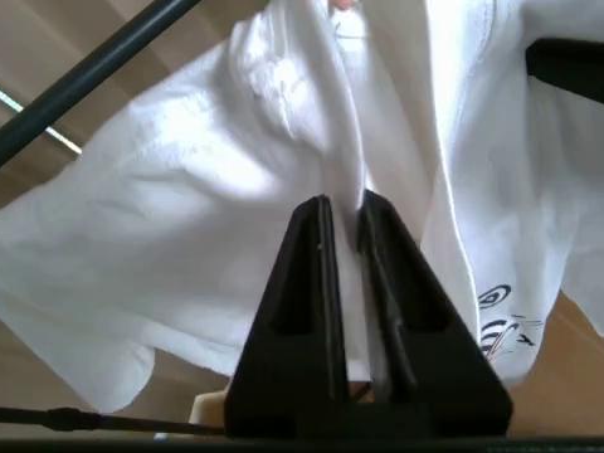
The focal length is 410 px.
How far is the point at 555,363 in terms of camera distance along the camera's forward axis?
1.123 m

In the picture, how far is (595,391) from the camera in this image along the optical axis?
1058 mm

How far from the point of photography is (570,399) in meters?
1.074

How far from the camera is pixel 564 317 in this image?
1.164 metres
